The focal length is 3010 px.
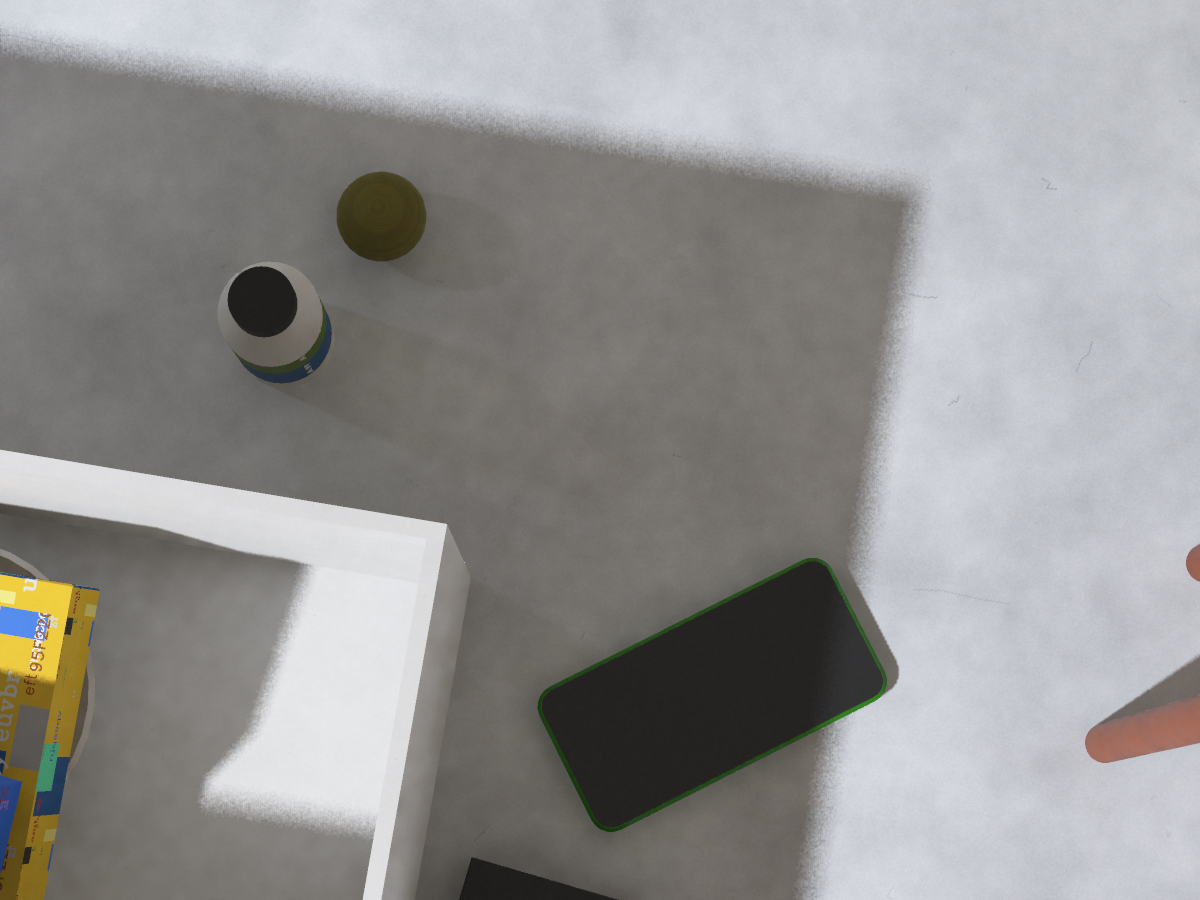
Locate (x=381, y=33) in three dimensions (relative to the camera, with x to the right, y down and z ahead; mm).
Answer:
(-106, -203, 1465)

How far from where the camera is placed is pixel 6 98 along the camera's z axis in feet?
4.794

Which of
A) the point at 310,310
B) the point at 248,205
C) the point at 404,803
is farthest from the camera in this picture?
the point at 248,205

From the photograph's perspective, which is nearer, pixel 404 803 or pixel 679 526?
pixel 404 803

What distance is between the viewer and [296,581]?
1.425m

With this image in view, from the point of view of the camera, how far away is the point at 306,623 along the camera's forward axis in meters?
1.422

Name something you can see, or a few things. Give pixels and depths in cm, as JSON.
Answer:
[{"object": "phone", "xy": [711, 694], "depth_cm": 141.2}, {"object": "ball", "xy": [381, 216], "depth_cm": 141.0}]

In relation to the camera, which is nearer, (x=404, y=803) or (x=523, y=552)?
(x=404, y=803)

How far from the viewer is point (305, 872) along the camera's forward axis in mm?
1406

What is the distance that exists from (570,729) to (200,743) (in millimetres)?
174

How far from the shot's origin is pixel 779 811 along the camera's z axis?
141.3 cm

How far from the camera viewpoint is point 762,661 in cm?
141.5

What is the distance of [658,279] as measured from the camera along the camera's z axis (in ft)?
4.752

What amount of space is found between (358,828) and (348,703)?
5.9 cm

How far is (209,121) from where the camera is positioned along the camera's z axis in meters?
1.459

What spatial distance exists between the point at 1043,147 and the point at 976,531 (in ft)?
0.625

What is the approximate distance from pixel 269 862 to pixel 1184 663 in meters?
0.441

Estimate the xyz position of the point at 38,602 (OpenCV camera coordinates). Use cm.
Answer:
(-24.7, 6.7, 132.2)
